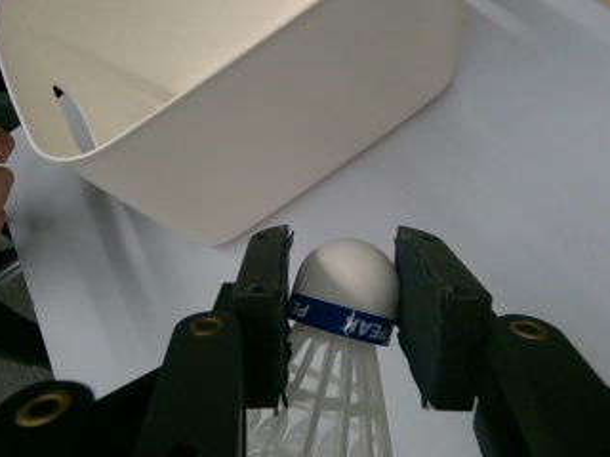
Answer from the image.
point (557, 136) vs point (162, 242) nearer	point (557, 136)
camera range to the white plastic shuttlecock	3.3in
